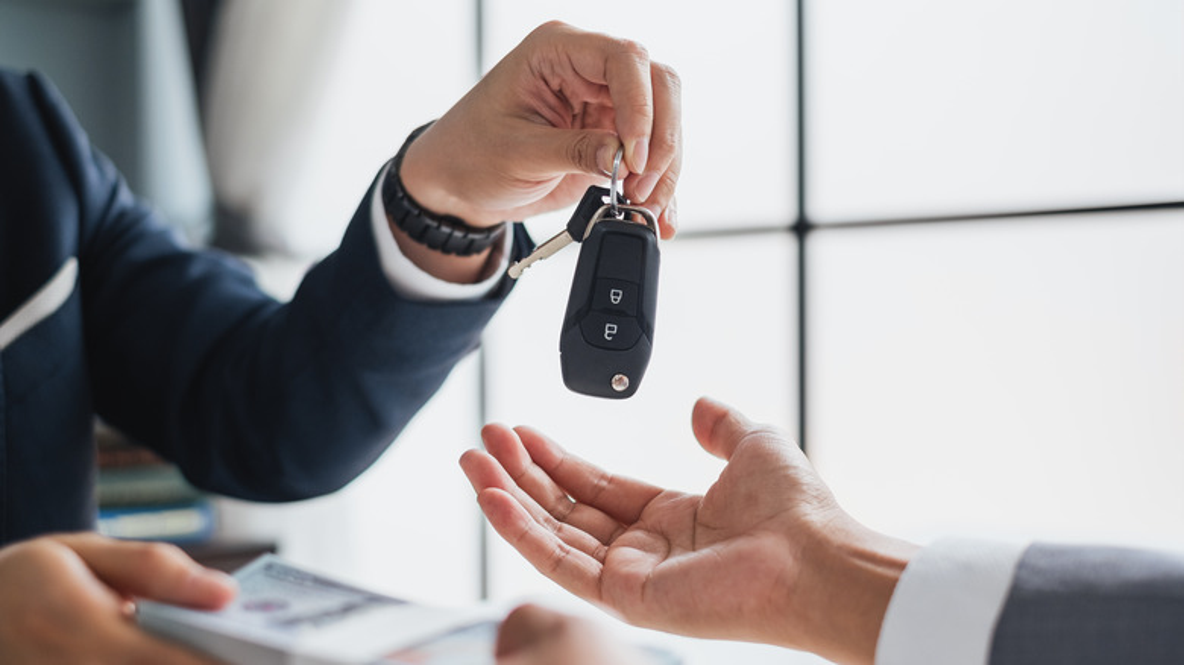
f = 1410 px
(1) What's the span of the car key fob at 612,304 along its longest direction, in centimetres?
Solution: 7.4 centimetres
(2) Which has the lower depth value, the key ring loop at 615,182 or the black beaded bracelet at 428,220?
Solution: The key ring loop
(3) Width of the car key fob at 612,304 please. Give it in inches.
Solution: 1.3 inches
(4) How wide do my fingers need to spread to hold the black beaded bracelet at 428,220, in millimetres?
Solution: 58 millimetres
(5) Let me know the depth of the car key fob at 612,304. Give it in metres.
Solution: 0.542 metres
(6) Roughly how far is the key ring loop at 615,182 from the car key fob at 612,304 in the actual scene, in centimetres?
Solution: 4.9 centimetres
